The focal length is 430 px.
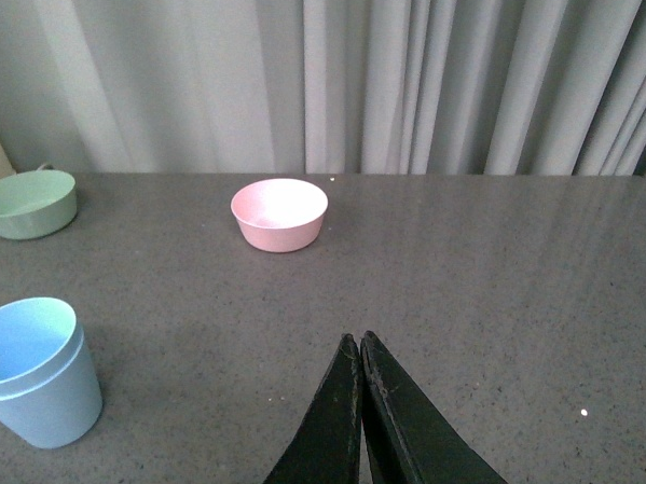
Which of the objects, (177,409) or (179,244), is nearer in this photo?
(177,409)

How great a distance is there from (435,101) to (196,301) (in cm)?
43.3

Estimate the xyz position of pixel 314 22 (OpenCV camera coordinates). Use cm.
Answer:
(-1.1, -28.6, 55.9)

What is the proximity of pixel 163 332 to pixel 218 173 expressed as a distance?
1.212ft

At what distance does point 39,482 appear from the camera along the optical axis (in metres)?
0.301

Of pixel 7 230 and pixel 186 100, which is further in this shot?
pixel 186 100

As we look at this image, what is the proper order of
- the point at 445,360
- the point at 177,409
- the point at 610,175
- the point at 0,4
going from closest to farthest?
the point at 177,409
the point at 445,360
the point at 0,4
the point at 610,175

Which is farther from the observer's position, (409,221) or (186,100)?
(186,100)

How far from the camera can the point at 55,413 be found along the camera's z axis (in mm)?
296

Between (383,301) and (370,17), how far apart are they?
37.9cm

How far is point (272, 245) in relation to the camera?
1.694 feet

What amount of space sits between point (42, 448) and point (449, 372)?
0.334m

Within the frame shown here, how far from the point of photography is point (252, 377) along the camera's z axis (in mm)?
376

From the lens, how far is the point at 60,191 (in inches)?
23.82

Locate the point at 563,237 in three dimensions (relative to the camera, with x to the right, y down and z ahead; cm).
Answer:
(31.7, -0.6, 56.3)

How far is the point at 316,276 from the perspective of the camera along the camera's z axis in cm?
49.1

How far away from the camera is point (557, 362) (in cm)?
39.1

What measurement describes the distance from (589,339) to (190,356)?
38.4 cm

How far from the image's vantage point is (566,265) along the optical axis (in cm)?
51.3

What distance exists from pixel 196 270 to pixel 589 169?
63.9 cm

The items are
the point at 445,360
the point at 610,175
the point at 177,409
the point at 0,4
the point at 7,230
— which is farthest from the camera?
the point at 610,175

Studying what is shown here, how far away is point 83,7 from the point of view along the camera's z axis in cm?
56.1

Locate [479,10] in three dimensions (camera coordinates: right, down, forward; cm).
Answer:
(20.8, -30.8, 57.0)
